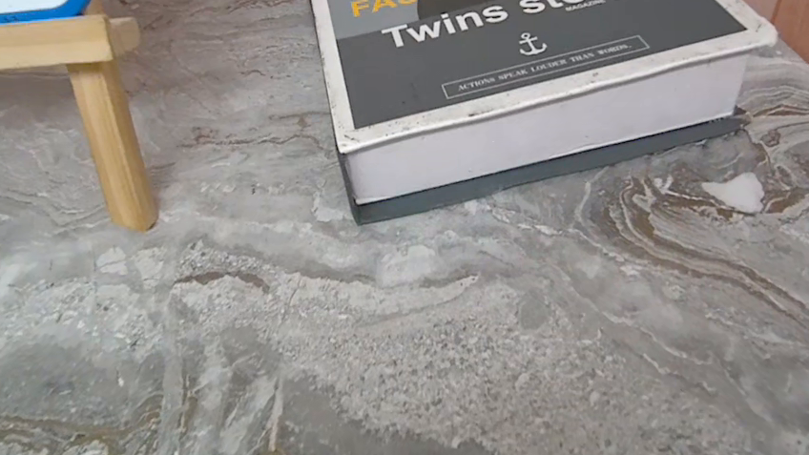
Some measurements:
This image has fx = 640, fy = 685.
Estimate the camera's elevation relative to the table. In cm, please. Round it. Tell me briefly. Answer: The camera is at 21 centimeters.
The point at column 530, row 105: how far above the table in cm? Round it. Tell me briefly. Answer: Its height is 4 centimeters.
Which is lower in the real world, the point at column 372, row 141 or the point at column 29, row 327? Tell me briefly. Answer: It's the point at column 29, row 327.
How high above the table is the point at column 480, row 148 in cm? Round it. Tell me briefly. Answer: Its height is 3 centimeters.
